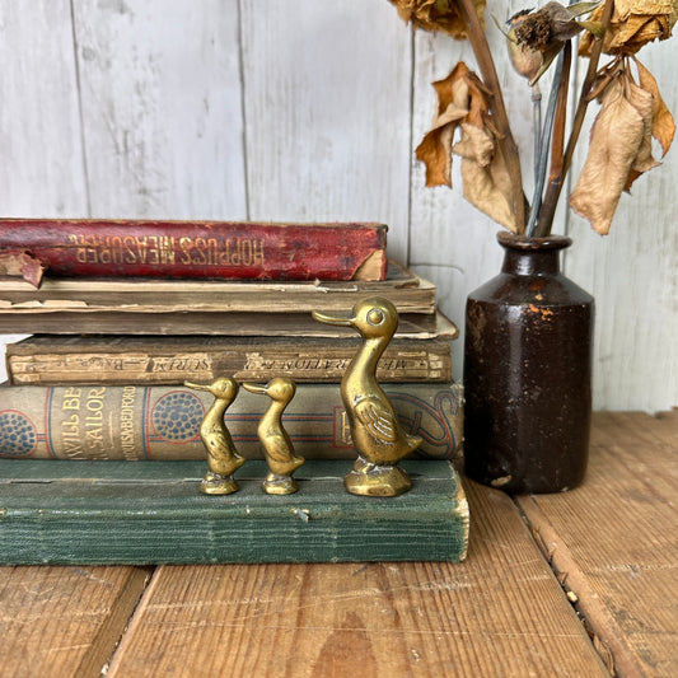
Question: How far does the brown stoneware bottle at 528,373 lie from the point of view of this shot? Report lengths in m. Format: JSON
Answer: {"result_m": 0.412}

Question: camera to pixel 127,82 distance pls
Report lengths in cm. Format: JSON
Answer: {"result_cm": 48.3}

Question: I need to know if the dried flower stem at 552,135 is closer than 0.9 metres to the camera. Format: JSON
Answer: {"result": true}

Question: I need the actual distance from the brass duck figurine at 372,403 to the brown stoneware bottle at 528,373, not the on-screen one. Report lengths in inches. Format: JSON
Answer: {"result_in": 3.2}

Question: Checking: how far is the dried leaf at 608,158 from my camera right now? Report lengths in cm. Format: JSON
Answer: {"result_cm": 39.7}

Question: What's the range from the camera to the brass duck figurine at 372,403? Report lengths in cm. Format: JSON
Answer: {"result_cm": 37.0}

